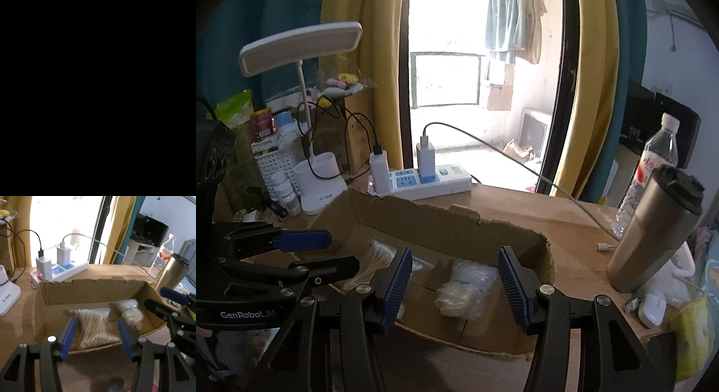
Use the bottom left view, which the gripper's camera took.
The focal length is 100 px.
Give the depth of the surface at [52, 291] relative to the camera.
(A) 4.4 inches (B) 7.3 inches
(B) 7.3 inches
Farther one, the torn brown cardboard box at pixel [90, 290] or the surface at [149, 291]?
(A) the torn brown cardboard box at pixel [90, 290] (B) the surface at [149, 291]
(B) the surface at [149, 291]
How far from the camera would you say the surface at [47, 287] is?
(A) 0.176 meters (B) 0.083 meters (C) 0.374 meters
(A) 0.176 meters
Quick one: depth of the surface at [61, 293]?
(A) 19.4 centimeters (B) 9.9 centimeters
(A) 19.4 centimeters
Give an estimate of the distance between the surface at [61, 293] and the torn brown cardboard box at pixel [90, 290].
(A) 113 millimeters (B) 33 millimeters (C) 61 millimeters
(C) 61 millimeters
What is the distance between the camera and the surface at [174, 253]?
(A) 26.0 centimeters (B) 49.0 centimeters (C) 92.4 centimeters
(A) 26.0 centimeters
